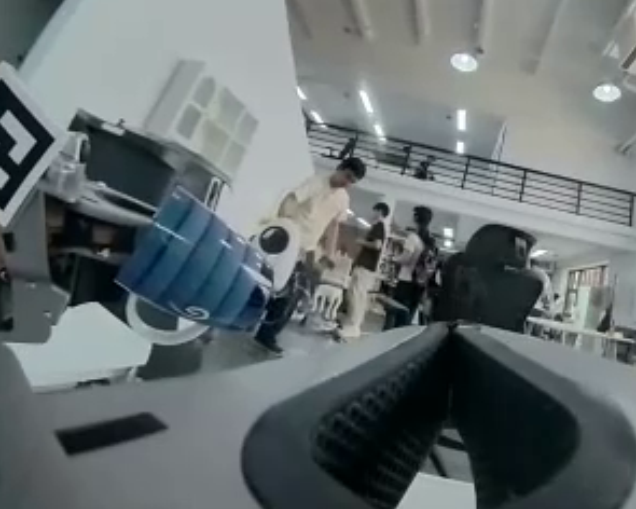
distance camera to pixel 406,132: 21.5 feet
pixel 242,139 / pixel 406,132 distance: 14.6 feet
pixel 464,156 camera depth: 19.7 feet
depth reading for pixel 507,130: 18.3 feet
